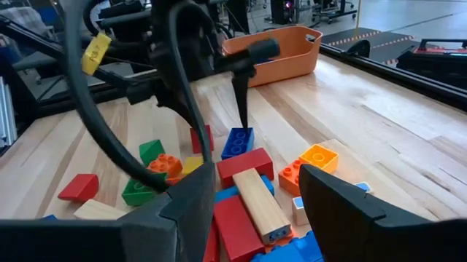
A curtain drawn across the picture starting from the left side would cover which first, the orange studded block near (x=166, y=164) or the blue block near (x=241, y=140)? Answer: The orange studded block.
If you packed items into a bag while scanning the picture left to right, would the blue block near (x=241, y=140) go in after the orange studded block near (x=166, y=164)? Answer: Yes.
